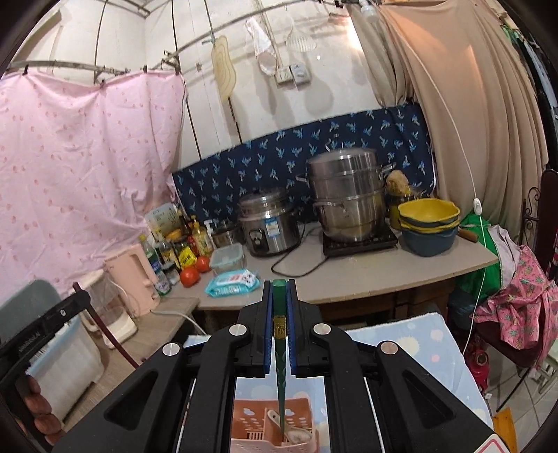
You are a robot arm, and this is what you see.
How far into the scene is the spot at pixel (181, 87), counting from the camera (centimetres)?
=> approx. 102.1 centimetres
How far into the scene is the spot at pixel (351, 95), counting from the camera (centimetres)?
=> approx. 95.8 centimetres
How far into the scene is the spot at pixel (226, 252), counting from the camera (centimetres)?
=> approx. 92.9 centimetres
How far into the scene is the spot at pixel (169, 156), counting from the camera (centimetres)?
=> approx. 110.5 centimetres
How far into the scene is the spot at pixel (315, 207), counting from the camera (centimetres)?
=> approx. 83.3 centimetres
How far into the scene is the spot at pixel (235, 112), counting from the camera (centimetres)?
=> approx. 109.2 centimetres
